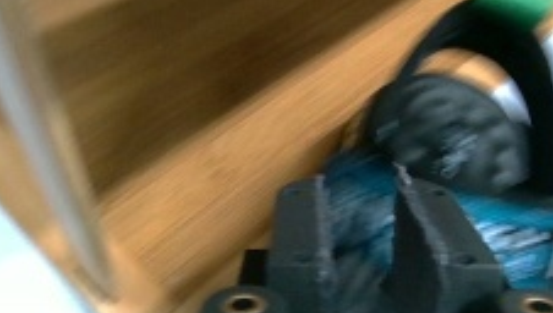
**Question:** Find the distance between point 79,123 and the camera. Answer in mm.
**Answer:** About 230 mm

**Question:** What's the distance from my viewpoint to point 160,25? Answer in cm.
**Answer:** About 27.2 cm

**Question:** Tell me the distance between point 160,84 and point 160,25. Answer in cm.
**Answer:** About 4.0 cm

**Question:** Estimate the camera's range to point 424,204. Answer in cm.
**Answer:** About 9.5 cm

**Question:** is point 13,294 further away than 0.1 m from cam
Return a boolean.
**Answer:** True

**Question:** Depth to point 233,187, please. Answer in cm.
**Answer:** About 21.7 cm

